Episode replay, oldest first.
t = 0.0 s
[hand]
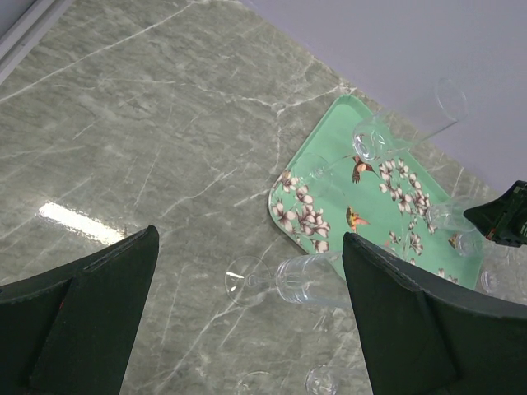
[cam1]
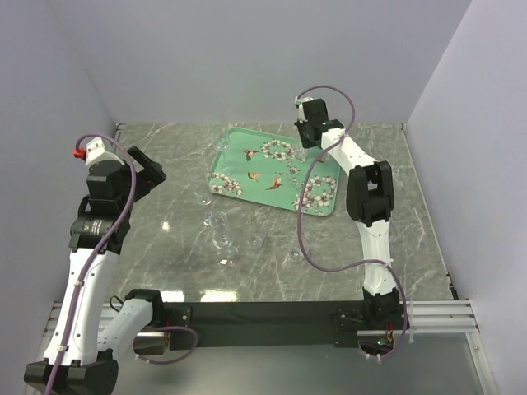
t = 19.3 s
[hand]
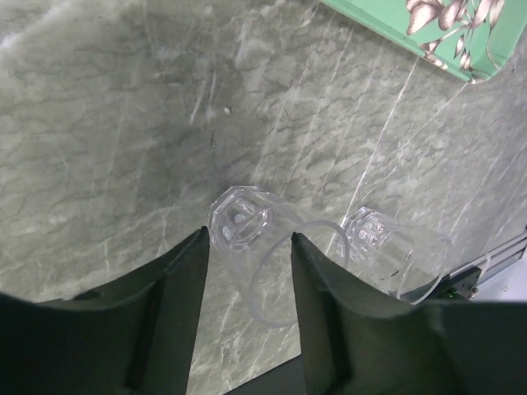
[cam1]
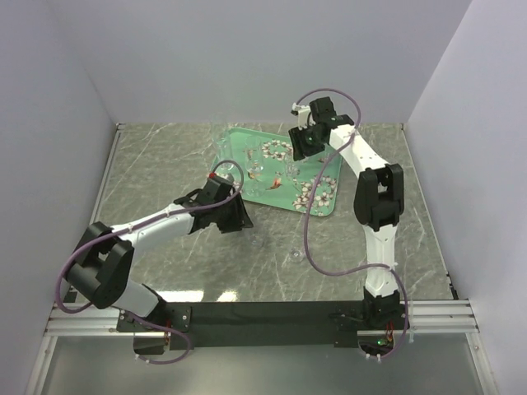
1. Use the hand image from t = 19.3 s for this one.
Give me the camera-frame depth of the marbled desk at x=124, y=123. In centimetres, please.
about 15.8 centimetres
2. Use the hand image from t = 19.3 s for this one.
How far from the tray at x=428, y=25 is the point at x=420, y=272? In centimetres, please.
about 29.4 centimetres
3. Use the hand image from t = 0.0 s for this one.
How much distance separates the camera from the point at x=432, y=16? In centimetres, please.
about 48.0 centimetres
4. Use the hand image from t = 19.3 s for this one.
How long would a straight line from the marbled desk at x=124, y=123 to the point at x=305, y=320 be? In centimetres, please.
about 12.4 centimetres
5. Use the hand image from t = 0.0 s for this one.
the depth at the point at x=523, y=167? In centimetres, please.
about 68.1 centimetres
